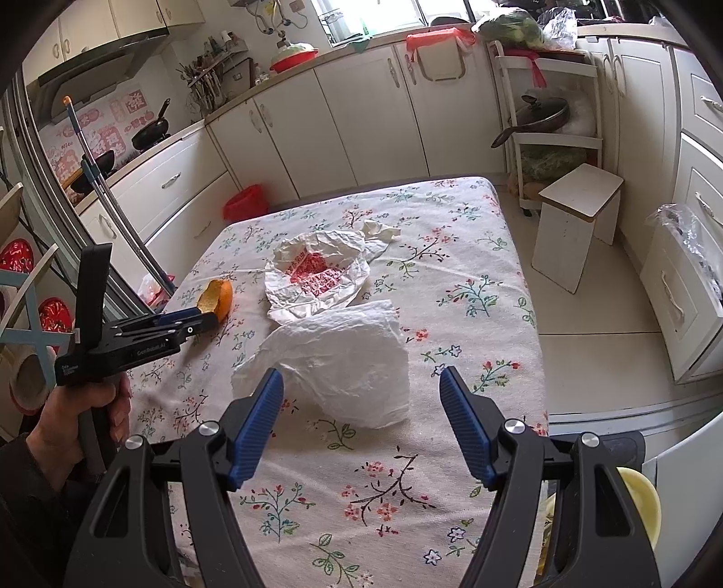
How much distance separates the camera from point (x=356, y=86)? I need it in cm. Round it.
I'd say 92 cm.
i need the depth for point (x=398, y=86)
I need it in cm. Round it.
It's roughly 88 cm from the lens.
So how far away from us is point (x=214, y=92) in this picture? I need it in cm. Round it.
Maybe 127 cm.
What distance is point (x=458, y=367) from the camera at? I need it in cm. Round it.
I'd estimate 18 cm.
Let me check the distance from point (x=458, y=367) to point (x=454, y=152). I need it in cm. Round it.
It comes to 117 cm.
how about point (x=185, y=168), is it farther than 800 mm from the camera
yes
